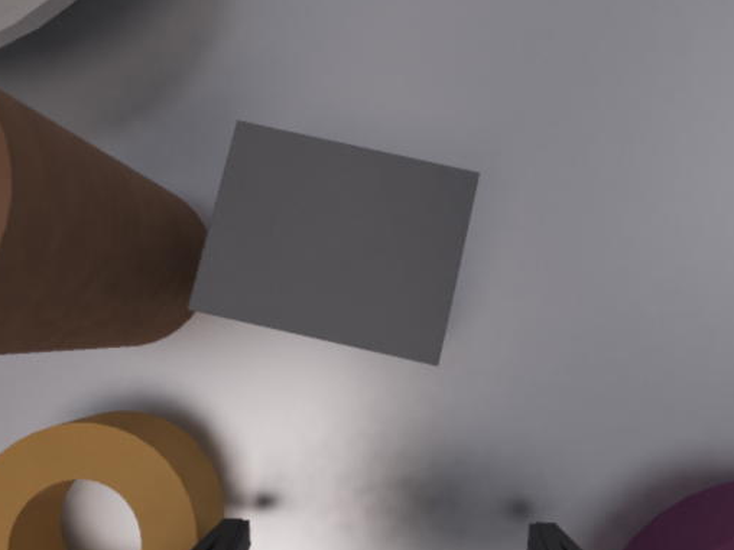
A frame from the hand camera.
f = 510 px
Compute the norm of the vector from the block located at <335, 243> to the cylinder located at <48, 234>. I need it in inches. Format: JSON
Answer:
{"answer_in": 2.0}
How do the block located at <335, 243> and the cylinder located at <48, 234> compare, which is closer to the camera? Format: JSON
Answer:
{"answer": "cylinder"}
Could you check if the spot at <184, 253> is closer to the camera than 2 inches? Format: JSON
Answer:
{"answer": false}
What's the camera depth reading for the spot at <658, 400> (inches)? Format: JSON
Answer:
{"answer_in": 5.4}
